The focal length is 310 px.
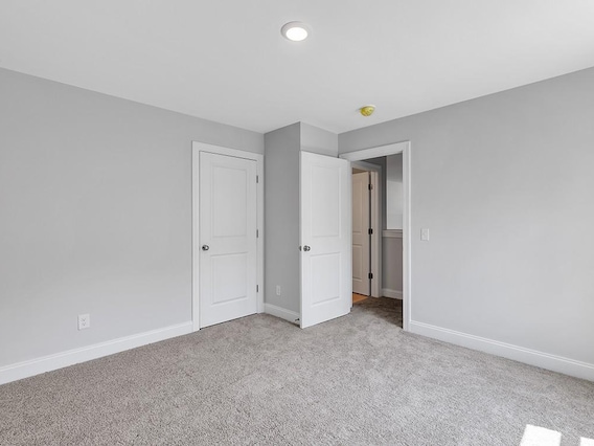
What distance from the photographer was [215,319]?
3.56 metres

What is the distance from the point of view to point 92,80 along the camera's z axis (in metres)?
2.52

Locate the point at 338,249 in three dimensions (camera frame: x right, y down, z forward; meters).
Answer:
(0.51, 0.33, 3.81)

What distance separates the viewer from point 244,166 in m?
3.81

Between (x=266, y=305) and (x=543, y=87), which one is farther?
(x=266, y=305)

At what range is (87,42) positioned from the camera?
1999mm

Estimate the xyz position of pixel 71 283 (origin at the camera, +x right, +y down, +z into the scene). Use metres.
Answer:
(-1.88, 0.50, 2.61)

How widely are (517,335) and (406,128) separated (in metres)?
2.23

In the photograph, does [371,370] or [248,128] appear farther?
[248,128]

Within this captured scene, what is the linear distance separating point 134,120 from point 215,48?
54.0 inches

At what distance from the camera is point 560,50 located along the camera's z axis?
205 centimetres

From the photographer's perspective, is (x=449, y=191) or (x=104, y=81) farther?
(x=449, y=191)

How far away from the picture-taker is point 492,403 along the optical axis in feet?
6.49

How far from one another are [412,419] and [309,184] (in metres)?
2.35

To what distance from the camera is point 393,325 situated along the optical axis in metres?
3.50

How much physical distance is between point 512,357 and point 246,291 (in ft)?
9.19

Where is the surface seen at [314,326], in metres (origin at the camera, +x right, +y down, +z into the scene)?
(0.20, 1.16, 3.48)

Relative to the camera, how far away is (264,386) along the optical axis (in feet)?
7.25

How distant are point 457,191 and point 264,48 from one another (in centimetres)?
217

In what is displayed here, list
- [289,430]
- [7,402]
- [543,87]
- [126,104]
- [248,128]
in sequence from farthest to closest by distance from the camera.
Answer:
1. [248,128]
2. [126,104]
3. [543,87]
4. [7,402]
5. [289,430]

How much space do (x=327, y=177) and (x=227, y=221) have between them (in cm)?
131

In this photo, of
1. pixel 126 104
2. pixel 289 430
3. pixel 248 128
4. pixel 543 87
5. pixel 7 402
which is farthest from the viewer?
pixel 248 128

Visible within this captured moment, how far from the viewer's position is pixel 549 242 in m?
2.44
